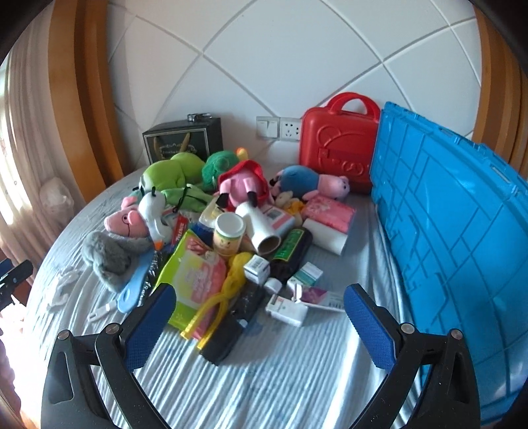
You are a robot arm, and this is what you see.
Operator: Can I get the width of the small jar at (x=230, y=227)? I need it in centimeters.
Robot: About 4.9 centimeters, judging by the image.
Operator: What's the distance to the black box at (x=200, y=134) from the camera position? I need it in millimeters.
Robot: Depth: 584 millimeters.
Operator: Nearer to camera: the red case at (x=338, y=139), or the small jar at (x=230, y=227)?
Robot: The small jar is closer to the camera.
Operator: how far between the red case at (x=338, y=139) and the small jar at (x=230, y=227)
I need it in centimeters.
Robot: Looks like 36.7 centimeters.
